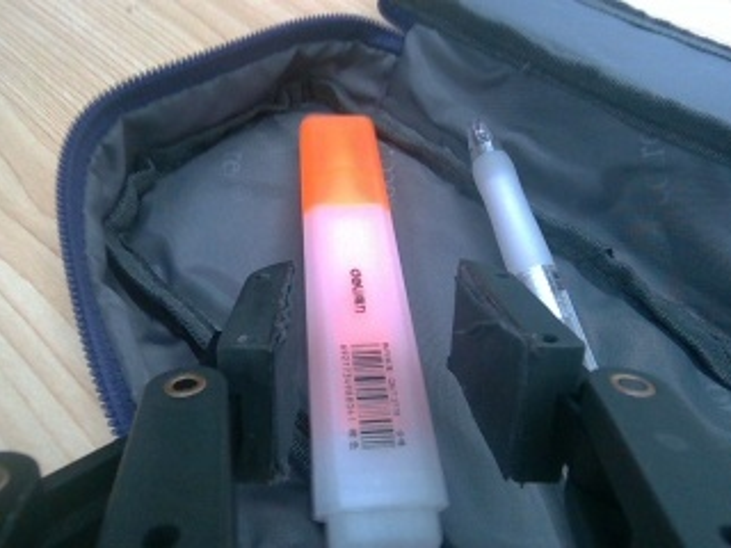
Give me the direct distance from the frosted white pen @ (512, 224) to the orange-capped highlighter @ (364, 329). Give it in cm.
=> 6.0 centimeters
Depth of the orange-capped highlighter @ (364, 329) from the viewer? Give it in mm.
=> 96 millimeters
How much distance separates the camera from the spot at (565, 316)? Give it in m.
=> 0.105 meters
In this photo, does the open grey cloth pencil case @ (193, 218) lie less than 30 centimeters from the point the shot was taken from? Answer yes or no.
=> yes
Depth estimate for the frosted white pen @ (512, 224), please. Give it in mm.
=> 135 millimeters
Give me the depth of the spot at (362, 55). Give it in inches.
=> 6.7 inches
